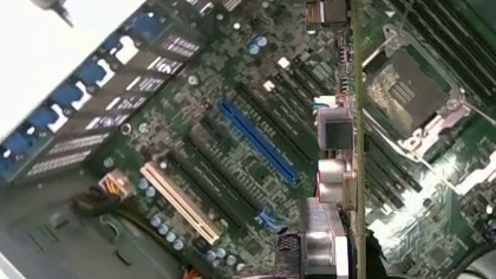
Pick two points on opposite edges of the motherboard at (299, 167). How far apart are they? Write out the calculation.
Actual size ~ 31.2 cm
Endpoints: (195, 268), (467, 6)
Apparent size = sqrt((467 - 195)**2 + (268 - 6)**2) = 378 px
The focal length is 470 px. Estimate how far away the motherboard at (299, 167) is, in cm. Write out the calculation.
Distance from the camera = focal length * actual size / apparent size = 470 * 31.2 / 378 = 38.8 cm
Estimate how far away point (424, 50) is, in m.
0.390
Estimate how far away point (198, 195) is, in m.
0.393
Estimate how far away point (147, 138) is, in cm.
39.3
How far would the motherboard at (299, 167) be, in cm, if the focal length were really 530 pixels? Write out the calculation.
Distance from the camera = focal length * actual size / apparent size = 530 * 31.2 / 378 = 43.7 cm
